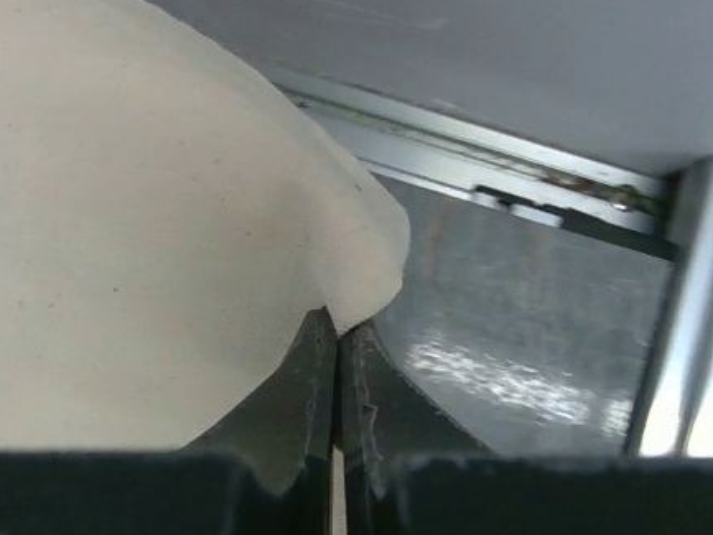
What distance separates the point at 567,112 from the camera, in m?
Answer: 0.287 m
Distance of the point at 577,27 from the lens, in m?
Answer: 0.217 m
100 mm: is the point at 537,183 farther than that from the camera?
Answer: yes
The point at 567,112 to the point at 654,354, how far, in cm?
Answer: 10.4 cm
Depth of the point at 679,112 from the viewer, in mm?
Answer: 259 mm
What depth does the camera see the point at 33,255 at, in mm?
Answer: 180 mm
